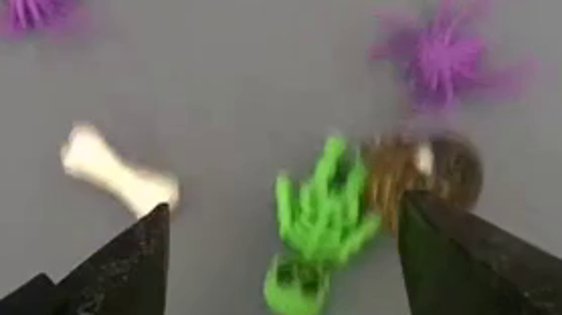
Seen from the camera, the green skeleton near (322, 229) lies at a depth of 5 inches.
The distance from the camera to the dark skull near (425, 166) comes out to 5 inches.
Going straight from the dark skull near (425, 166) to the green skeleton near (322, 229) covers 1 inch.
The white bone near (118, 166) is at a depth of 5 inches.
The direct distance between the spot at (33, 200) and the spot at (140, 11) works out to 2 inches.
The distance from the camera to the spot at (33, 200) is 5 inches.
